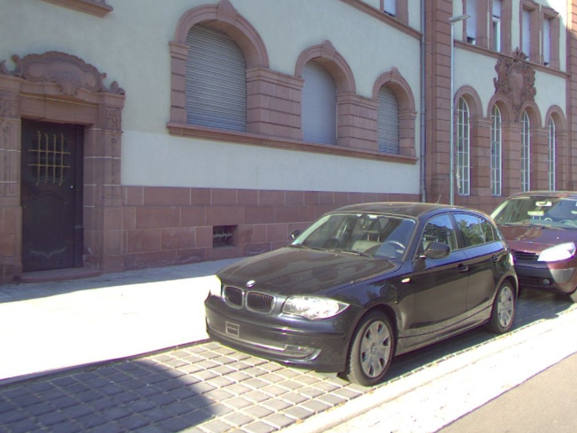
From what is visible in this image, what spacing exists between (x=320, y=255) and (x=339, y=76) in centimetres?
1136

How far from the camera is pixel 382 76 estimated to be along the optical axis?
55.9 ft

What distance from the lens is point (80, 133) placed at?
8879 mm

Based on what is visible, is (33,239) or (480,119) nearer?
(33,239)

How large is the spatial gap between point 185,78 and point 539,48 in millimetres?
18701

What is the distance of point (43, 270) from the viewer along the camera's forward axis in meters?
8.31

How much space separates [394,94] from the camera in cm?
1870

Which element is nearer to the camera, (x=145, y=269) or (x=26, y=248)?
(x=26, y=248)

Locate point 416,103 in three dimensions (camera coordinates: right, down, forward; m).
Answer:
(4.14, -3.60, 18.99)

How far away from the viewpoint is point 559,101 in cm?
2576

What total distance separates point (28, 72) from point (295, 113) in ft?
23.1

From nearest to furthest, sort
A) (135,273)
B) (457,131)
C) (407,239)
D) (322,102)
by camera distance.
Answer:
(407,239) < (135,273) < (322,102) < (457,131)

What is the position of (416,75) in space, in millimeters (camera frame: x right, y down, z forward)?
(4160, -4513, 19096)

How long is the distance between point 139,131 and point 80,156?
1173 mm

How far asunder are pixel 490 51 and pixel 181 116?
15.5 m

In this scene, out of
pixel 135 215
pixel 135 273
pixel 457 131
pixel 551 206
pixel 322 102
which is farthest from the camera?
pixel 457 131

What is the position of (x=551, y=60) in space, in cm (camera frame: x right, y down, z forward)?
(1126, -658, 2591)

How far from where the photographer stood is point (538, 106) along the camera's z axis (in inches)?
964

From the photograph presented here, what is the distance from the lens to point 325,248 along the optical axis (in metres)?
5.58

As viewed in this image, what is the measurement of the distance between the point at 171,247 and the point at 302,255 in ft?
17.8

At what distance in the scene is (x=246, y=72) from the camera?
1253 cm

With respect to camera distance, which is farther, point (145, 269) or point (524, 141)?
point (524, 141)

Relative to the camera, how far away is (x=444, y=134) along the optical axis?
20.1 meters
